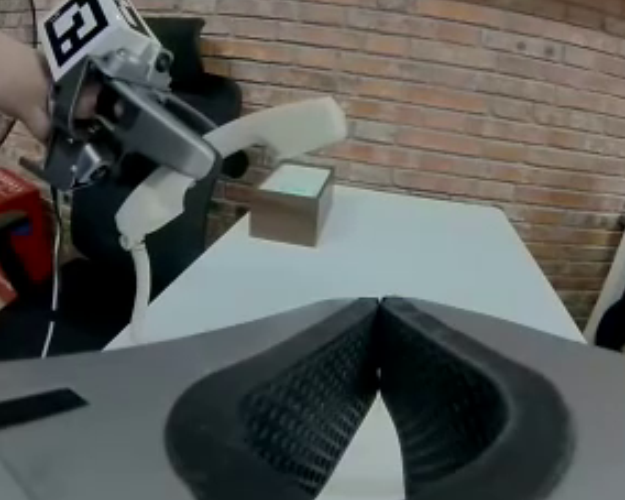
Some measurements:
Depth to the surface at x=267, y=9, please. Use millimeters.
around 744mm

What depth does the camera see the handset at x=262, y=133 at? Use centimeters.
around 23.1cm

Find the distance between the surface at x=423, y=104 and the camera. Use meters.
around 0.782m

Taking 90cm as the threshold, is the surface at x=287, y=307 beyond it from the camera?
no

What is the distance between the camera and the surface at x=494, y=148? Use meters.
around 0.799m

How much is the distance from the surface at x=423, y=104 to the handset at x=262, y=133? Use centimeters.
around 70.3cm

